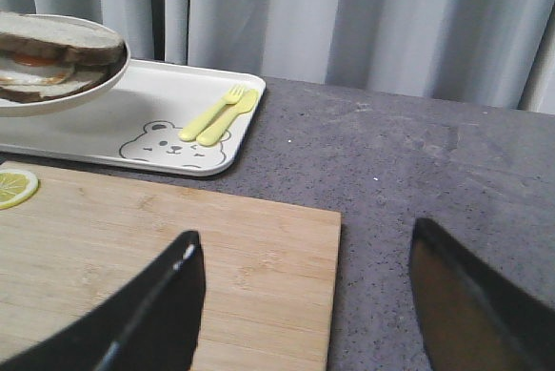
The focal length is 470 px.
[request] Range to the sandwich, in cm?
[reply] 47.4
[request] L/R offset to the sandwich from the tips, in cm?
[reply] 25.5 left
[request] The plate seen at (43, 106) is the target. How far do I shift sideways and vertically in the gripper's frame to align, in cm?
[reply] 24.6 left; 6.2 down
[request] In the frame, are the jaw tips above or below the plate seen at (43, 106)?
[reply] below
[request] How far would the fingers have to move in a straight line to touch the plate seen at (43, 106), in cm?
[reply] 41.0
